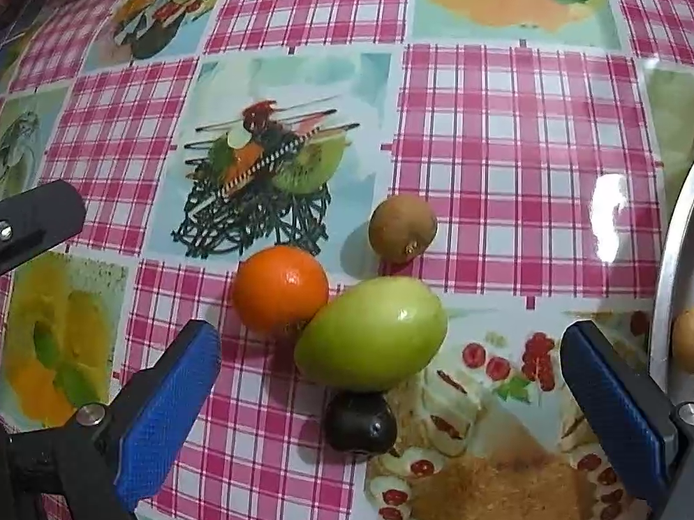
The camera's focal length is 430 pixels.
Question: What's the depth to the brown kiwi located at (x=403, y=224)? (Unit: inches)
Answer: 6.1 in

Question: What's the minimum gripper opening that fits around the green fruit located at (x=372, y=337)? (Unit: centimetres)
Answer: 3.5 cm

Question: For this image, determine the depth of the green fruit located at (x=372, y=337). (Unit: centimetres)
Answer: 13.1 cm

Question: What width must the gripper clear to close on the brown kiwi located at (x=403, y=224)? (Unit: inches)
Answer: 1.0 in

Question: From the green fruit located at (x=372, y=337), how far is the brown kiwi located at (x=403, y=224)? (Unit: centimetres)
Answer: 4.3 cm

